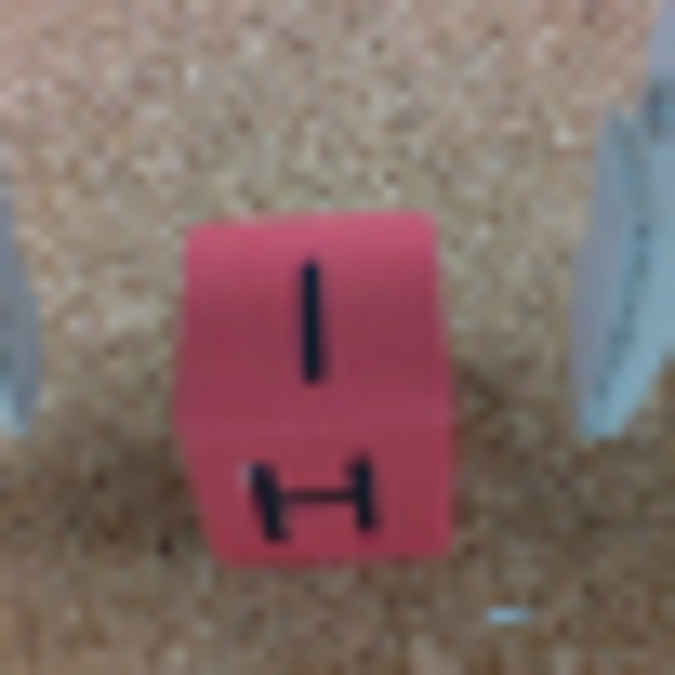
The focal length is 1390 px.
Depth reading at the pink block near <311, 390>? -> about 171 mm
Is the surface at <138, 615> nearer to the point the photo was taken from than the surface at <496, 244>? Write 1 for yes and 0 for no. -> 1
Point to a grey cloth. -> I don't see a grey cloth.
